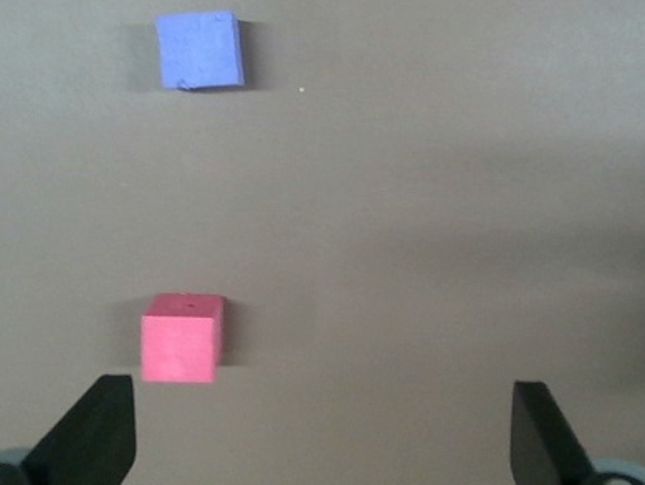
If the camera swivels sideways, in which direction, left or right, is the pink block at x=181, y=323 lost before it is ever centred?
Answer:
Right
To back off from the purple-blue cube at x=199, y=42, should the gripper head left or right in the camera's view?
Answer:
Right
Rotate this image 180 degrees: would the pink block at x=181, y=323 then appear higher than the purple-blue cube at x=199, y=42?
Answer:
Yes
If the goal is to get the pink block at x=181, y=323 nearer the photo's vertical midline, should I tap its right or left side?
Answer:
Left
